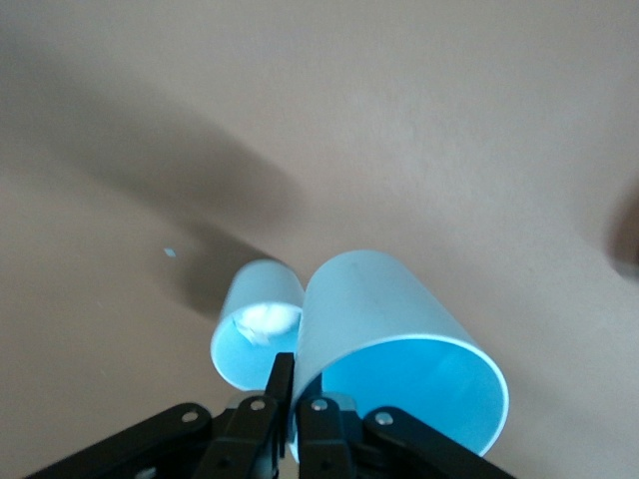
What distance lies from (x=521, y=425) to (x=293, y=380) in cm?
44.1

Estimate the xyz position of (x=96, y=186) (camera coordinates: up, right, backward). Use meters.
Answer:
(0.042, -0.164, -0.279)

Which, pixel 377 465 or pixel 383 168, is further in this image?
pixel 383 168

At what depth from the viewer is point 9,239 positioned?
0.936 feet

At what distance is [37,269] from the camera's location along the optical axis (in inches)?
11.72

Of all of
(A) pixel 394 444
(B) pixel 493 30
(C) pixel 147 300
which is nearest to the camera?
(A) pixel 394 444

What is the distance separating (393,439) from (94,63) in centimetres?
27.8

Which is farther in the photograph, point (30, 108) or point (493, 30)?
point (493, 30)

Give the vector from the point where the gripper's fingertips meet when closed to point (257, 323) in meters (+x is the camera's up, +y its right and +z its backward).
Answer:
(0.001, -0.040, -0.130)

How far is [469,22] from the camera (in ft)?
0.89

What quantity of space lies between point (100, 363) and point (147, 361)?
40mm

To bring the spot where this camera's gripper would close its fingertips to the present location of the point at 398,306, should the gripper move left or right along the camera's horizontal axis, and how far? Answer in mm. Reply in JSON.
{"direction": "right", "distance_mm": 36}

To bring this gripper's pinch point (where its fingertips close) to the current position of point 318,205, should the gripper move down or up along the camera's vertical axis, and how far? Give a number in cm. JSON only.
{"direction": "up", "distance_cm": 9.3}

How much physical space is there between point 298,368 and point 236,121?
19.9cm

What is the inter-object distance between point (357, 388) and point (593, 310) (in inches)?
13.91

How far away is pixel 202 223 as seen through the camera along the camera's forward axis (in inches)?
11.93

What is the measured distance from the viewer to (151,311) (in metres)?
0.33

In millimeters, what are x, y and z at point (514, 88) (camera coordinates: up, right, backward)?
(120, 148, -296)

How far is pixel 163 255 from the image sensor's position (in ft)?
1.01

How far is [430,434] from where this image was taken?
0.10m

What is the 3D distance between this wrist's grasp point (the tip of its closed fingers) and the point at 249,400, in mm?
46

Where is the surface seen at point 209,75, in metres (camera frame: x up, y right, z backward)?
(0.114, -0.077, -0.261)

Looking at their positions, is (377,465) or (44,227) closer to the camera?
(377,465)

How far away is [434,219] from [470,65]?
122 mm

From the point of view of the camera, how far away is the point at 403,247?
34.0 cm

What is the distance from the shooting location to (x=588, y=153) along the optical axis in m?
0.33

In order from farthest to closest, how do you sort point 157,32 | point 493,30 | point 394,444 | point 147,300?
point 147,300
point 493,30
point 157,32
point 394,444
